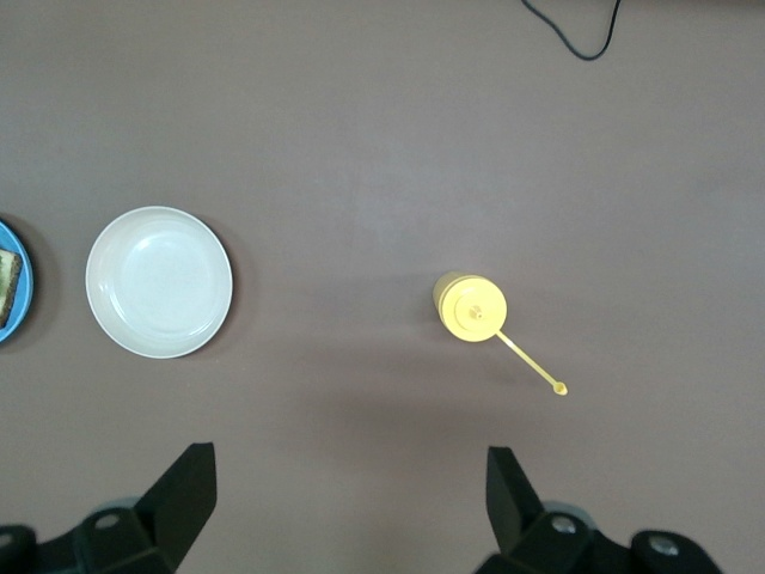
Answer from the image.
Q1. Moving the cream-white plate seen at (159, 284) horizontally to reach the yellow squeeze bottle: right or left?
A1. Right.

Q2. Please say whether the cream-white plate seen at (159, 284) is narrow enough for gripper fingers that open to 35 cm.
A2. Yes.

